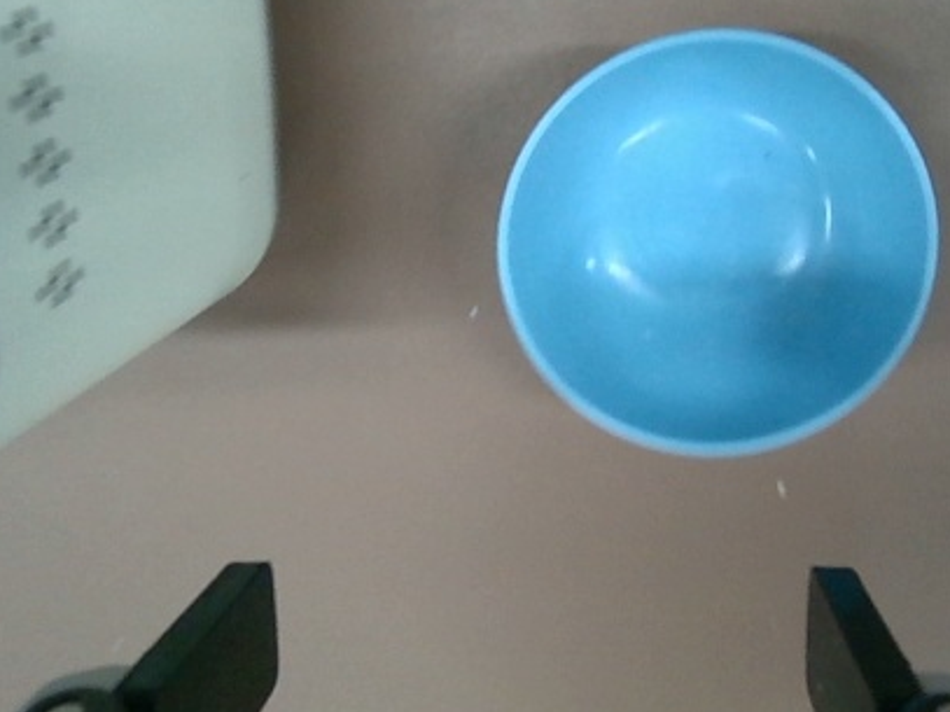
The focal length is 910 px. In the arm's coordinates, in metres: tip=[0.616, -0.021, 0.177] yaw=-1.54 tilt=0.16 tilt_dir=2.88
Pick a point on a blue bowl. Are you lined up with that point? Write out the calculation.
Blue bowl: pixel (717, 232)
Where the gripper would land: (586, 361)
Gap right in the picture ≈ 0.046 m
Gap up in the picture ≈ 0.039 m
Picture right, in the arm's axes = (cos(yaw), sin(yaw)) = (cos(-1.54), sin(-1.54)) = (0.031, -1.000)
Picture up, in the arm's axes = (-sin(yaw), cos(yaw)) = (1.000, 0.031)
Move = gap right × picture right + gap up × picture up = 0.046 × (0.031, -1.000) + 0.039 × (1.000, 0.031) = (0.040, -0.045) m
New position = tip + move = (0.616, -0.021) + (0.040, -0.045) = (0.656, -0.066) m
Distance to move = √(0.040² + (-0.045)²) = 0.060 m
Lined up (within 0.02 m)? 0.060 ≥ 0.02, so no
